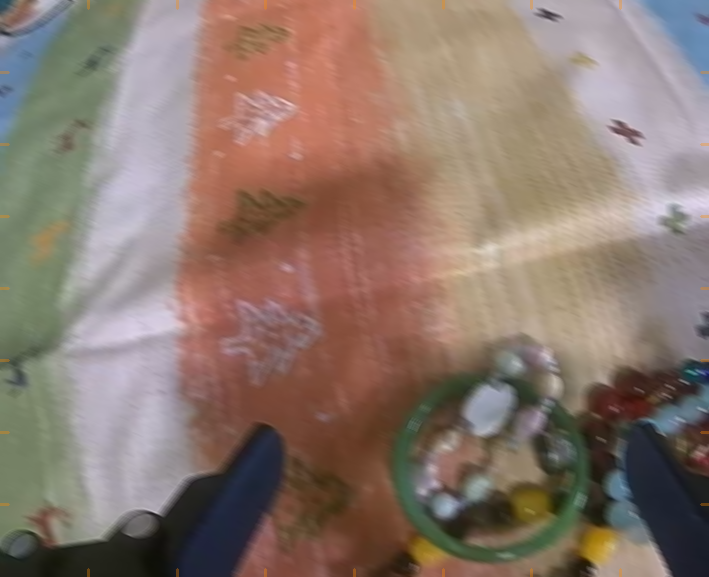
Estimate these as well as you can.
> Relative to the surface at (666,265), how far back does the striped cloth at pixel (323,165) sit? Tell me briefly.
Around 51 millimetres, I think.
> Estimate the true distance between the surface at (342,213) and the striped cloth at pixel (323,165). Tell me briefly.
approx 34 millimetres
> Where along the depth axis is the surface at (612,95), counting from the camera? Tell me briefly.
It's about 222 millimetres away.
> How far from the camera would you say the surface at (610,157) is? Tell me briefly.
The camera is 205 millimetres from the surface at (610,157).
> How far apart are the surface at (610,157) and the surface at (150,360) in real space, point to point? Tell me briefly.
I get 239 millimetres.
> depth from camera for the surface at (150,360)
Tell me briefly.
I'd estimate 200 millimetres.
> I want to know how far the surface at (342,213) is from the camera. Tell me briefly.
215 millimetres.
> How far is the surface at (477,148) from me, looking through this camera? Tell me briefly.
About 220 millimetres.
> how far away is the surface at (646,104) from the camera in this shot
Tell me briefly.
217 millimetres or so.
